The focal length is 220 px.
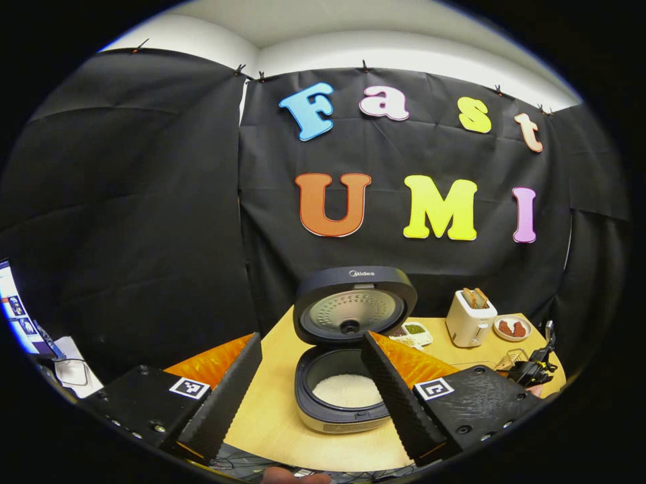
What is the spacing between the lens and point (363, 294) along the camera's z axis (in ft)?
1.10

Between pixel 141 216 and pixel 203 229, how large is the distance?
0.27m

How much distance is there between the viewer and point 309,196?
34.31 inches

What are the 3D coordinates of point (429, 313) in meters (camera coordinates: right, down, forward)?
(0.471, 0.356, 0.813)

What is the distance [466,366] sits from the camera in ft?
1.34

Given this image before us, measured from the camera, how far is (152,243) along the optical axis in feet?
1.82

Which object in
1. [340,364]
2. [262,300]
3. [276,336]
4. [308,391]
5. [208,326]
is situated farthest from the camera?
[262,300]

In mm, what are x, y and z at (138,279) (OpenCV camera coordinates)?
(-614, 142, 506)

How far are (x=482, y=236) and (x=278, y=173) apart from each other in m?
0.94

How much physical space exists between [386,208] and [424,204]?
0.520 feet

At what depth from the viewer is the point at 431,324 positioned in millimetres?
665

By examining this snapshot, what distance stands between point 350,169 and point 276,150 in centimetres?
34.1

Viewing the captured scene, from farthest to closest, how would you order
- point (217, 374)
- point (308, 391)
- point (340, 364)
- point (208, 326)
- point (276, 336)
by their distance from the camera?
point (208, 326) > point (276, 336) > point (340, 364) > point (308, 391) > point (217, 374)

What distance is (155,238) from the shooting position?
1.856 ft

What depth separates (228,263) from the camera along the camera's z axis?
2.815ft

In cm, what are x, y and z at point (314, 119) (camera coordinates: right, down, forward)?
(-3.4, -61.0, 80.3)

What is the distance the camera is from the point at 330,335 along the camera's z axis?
406 mm

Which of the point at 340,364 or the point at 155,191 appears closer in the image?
the point at 340,364

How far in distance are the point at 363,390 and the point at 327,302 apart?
10.74 inches

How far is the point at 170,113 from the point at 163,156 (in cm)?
20.3

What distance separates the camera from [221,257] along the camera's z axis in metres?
0.82

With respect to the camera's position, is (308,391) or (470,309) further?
(470,309)

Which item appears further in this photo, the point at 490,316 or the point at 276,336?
the point at 276,336
